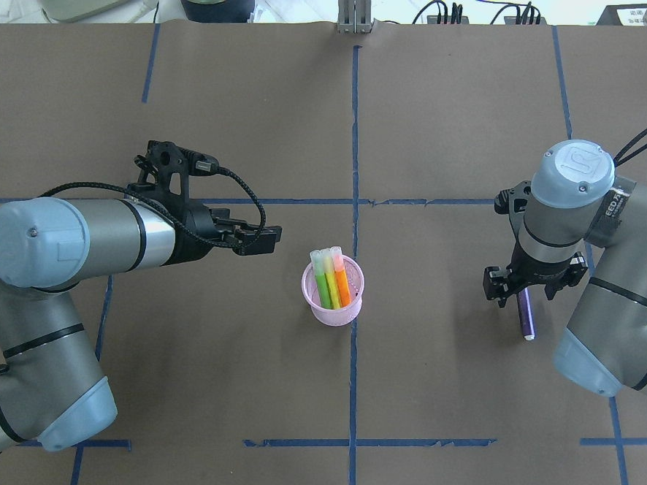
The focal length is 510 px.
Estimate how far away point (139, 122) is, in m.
0.949
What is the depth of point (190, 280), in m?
0.848
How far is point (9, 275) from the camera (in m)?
0.433
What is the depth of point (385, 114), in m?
0.966
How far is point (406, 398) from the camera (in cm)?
78.3
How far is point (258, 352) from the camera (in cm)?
80.5
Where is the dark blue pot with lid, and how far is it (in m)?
(197, 10), 1.111 m
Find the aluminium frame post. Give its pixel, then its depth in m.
(353, 16), 0.994 m
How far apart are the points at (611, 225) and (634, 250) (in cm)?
3.4
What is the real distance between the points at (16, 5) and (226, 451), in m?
1.151
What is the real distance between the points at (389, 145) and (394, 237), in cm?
18.4
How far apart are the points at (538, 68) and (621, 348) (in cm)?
68.1
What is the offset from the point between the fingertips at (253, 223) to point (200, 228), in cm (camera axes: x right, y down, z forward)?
-2.7, 1.6, -14.2
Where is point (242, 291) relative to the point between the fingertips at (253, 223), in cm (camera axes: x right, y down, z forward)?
-4.5, 10.1, 12.2
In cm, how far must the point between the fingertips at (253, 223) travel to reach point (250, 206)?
17.7
